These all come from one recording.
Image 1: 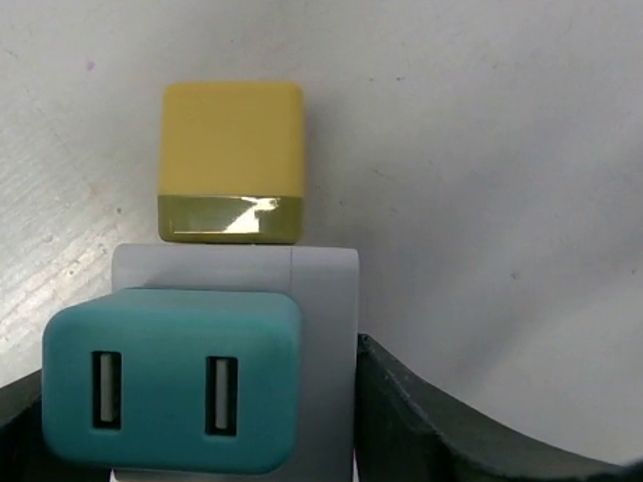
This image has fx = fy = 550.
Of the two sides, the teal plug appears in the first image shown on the left.
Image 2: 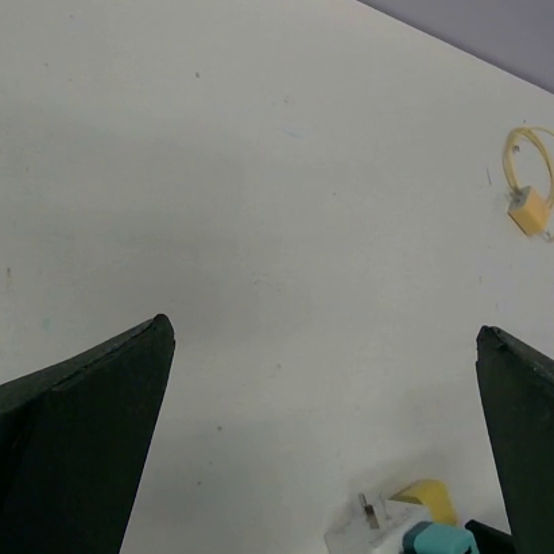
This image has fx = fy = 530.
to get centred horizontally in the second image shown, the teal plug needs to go left.
